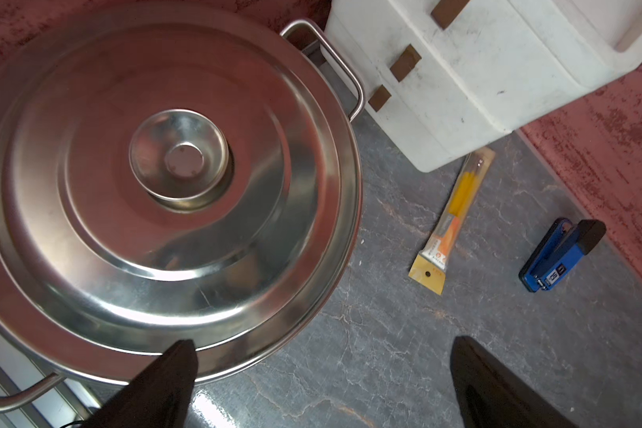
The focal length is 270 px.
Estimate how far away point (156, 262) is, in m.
0.172
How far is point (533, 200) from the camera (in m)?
0.484
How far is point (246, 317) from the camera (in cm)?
18.3
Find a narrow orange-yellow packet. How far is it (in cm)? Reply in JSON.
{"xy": [430, 264], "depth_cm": 40.0}
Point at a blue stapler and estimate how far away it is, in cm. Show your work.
Location: (567, 243)
Opposite edges: (524, 284), (589, 219)
Apparent size = sqrt((589 - 524)^2 + (284 - 219)^2) = 92 px
Physical size ≈ 14.9 cm
Depth = focal length * physical size / apparent size = 270 * 14.9 / 92 = 43.7 cm
